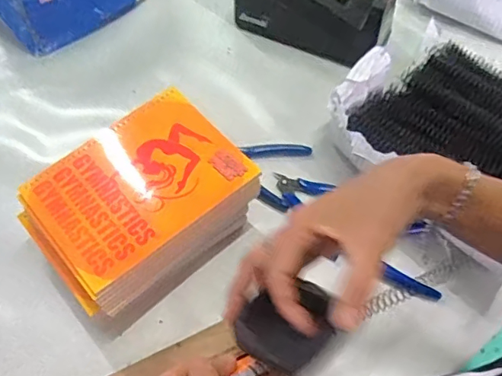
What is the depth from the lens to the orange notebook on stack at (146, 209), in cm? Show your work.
Edges: (60, 256), (220, 130)
Physical span parallel to the image plane ≈ 20.4 cm
Apparent span = √((220 − 60)² + (256 − 130)²) = 204 px
Focal length ≈ 510 px
Distance = focal length × physical span ÷ apparent span = 510 × 20.4 ÷ 204 = 51.0 cm
